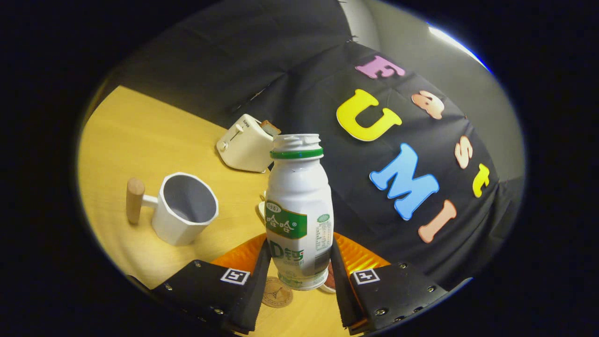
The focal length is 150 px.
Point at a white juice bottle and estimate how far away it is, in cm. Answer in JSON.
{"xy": [299, 206], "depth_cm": 9.9}
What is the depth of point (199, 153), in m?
0.46
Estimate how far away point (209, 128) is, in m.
0.72
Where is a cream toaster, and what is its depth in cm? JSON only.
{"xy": [244, 142], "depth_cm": 47.9}
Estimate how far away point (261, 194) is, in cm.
57.8
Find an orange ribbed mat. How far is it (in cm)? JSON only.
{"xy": [360, 256], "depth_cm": 9.6}
